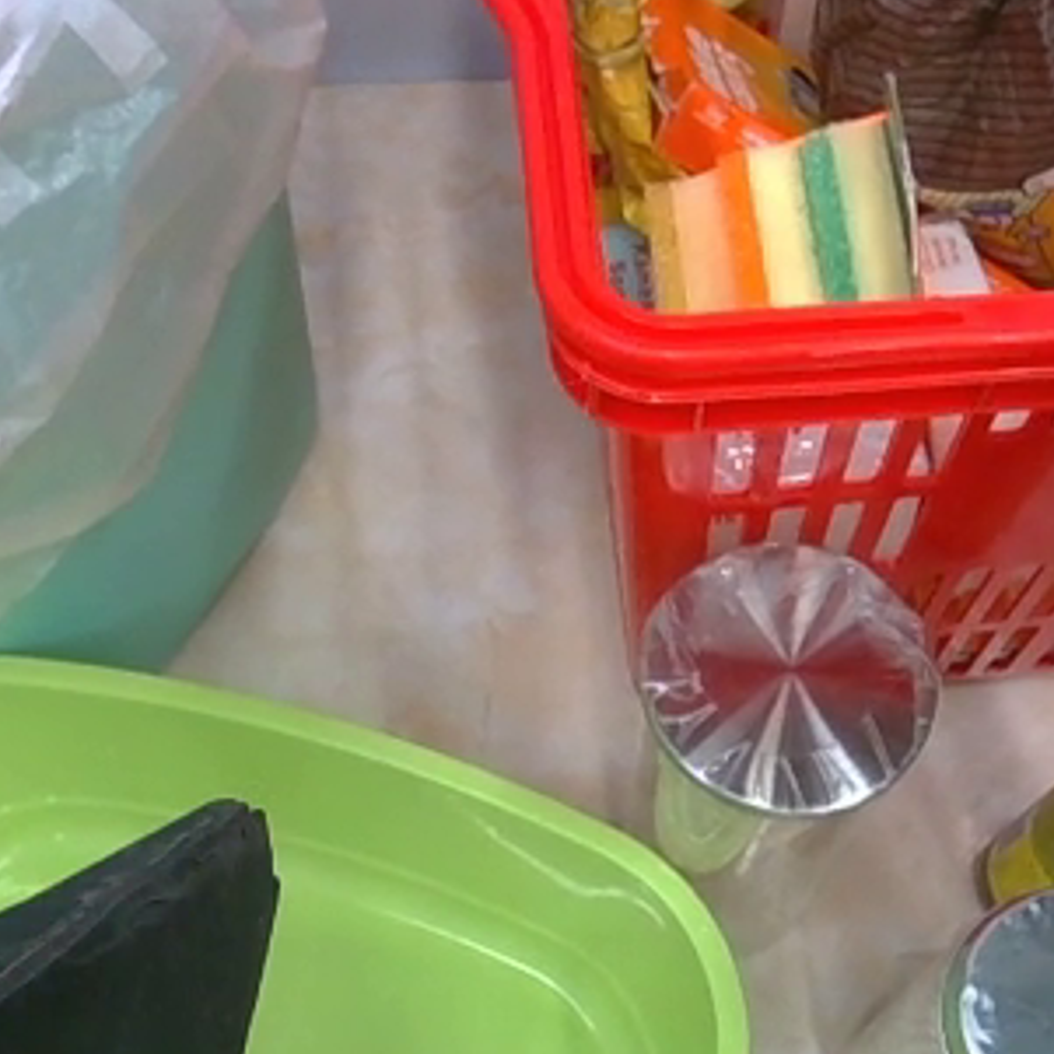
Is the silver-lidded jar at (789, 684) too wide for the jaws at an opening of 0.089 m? No.
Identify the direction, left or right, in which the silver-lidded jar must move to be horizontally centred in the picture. left
